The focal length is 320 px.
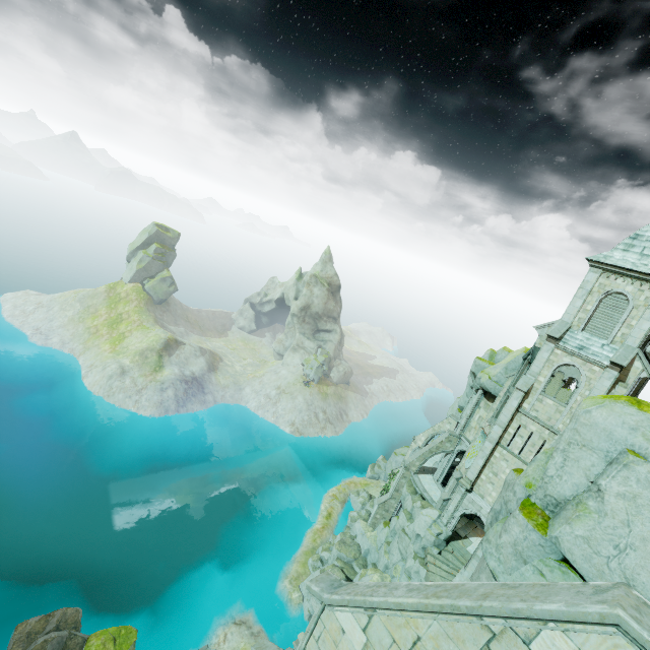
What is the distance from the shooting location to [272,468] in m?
57.8

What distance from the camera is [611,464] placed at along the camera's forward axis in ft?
27.7

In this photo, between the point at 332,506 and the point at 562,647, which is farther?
the point at 332,506

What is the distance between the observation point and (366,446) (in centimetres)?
6969

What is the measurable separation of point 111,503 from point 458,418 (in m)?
48.7

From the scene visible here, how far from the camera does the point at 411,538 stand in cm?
3198

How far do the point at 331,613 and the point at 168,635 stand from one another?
3379cm

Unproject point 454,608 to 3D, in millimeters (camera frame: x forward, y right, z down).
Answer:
(6242, 2487, 5452)

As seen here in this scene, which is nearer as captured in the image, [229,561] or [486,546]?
[486,546]

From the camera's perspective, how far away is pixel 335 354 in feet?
260

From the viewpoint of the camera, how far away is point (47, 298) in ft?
231

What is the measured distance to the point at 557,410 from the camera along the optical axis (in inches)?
981

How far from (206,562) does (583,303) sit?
47.9 metres

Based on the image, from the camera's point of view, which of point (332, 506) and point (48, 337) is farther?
point (48, 337)

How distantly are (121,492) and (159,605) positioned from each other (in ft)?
58.9

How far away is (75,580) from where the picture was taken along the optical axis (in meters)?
34.3

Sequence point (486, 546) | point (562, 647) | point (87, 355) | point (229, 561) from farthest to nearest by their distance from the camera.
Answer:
1. point (87, 355)
2. point (229, 561)
3. point (486, 546)
4. point (562, 647)

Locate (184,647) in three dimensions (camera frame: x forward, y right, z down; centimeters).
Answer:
(2942, -1273, 2919)

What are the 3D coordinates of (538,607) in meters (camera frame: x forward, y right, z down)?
(5.26, 3.46, 4.58)

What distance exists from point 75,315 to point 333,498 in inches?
2476

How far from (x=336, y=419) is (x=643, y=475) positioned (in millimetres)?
64556

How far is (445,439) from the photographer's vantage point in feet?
122

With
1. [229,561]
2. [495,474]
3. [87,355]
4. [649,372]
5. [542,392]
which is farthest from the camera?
[87,355]
